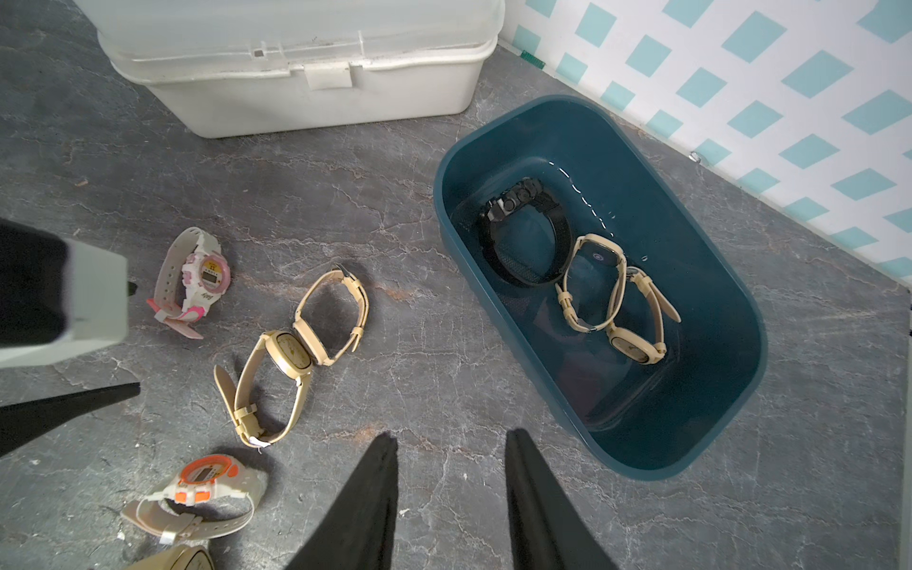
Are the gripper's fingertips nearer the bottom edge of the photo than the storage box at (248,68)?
yes
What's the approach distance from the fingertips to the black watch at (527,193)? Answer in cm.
18.7
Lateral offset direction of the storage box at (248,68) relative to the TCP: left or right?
left
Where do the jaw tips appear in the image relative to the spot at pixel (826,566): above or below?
above
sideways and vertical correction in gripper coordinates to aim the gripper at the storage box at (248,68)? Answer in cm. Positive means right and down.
-13.7, -10.9
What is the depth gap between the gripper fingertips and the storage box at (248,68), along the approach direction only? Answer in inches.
7.4
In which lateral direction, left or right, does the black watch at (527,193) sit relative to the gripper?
right
